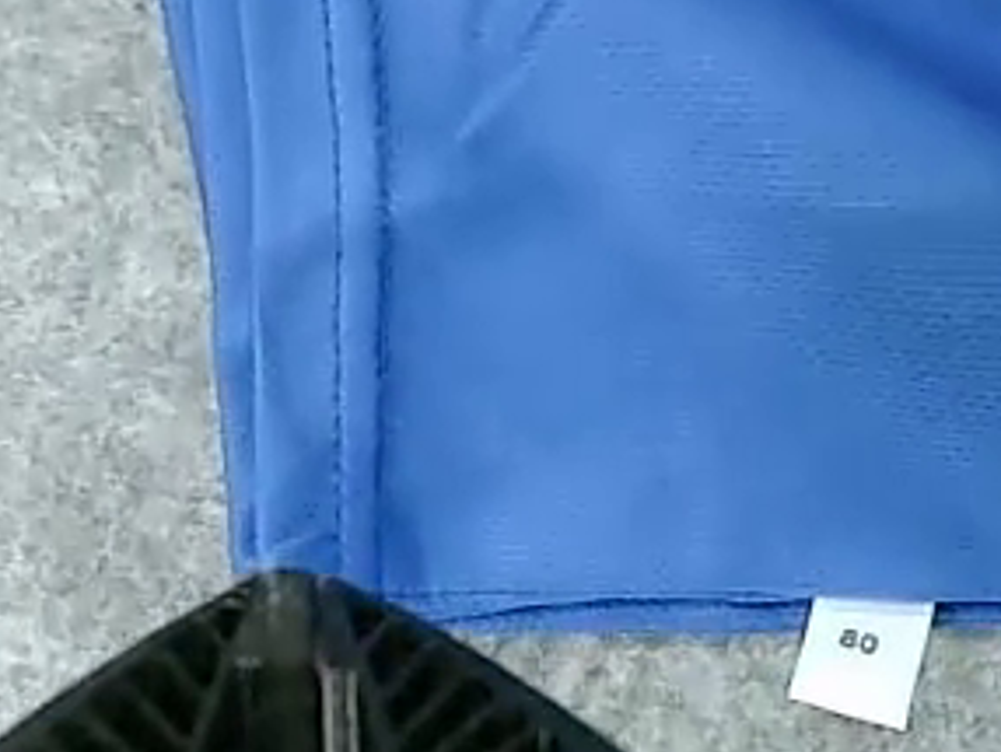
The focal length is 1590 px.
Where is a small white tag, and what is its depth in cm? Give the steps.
Position in the image: (862, 648)
Edge pixels: (801, 640), (917, 668)
Size in the image = √((917 - 801)² + (668 - 640)²) = 119 px
Actual size ≈ 1.5 cm
Distance from the camera = focal length · actual size / size in the image = 1590 · 1.5 / 119 = 20.0 cm
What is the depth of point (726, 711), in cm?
20.8
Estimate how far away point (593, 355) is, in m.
0.198
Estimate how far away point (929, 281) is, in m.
0.191
